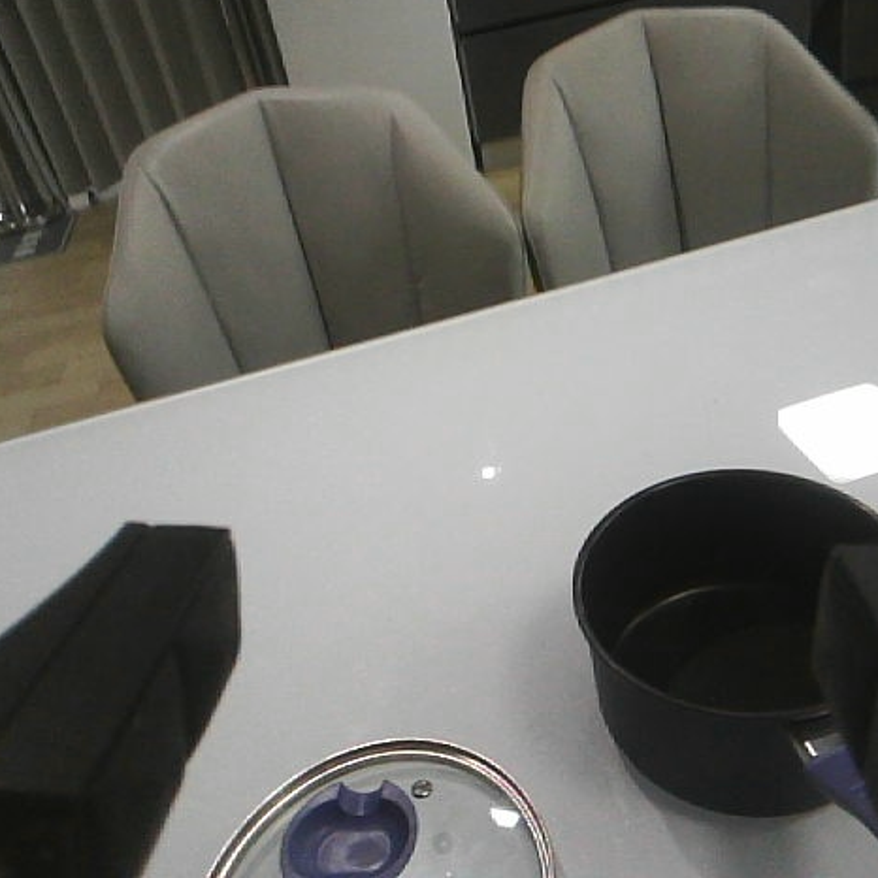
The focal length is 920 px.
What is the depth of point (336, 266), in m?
1.16
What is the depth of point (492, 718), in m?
0.52
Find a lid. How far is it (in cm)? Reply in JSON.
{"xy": [392, 807], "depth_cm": 42.2}
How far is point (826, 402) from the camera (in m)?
0.73
